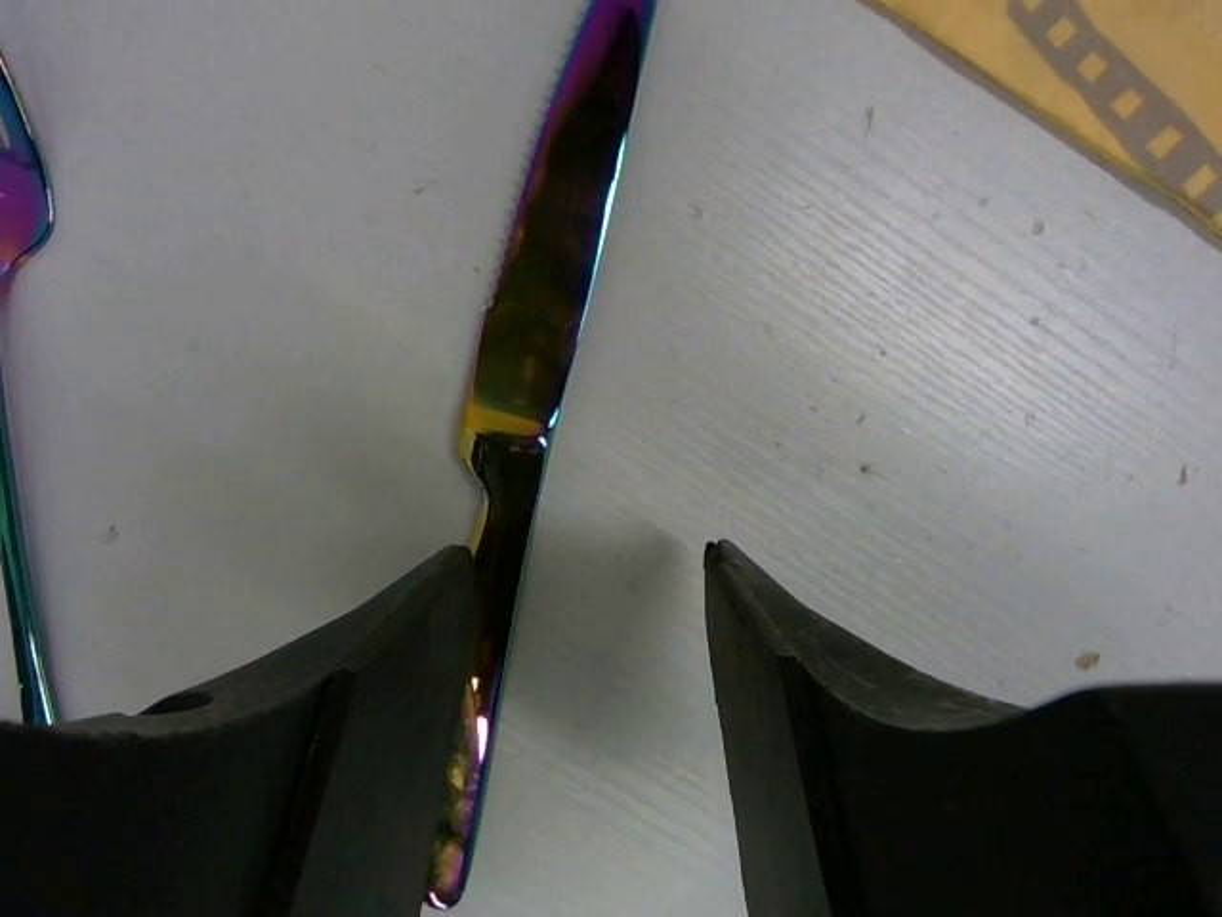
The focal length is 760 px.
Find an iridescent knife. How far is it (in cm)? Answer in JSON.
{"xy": [541, 300], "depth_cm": 15.5}
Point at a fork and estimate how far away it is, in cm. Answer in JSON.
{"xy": [27, 214], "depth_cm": 14.9}
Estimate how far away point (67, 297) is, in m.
0.152
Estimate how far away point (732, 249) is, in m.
0.157
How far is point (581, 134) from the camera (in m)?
0.151
